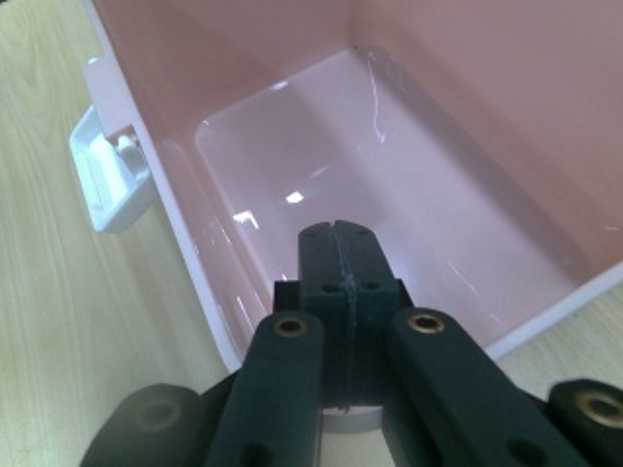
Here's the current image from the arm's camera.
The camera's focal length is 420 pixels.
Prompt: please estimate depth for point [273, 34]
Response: 25.3 centimeters.

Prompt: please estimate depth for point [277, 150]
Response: 25.6 centimeters.

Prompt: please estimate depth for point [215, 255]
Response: 22.2 centimeters.

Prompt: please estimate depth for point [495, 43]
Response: 20.8 centimeters.

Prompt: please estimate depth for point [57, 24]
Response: 35.7 centimeters.

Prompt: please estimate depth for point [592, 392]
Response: 5.9 centimeters.

